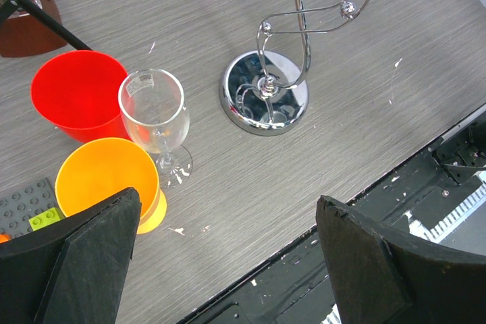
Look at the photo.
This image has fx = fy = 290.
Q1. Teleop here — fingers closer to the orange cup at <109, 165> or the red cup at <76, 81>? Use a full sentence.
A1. Looking at the orange cup at <109, 165> and the red cup at <76, 81>, the one closer to the robot's fingers is the orange cup.

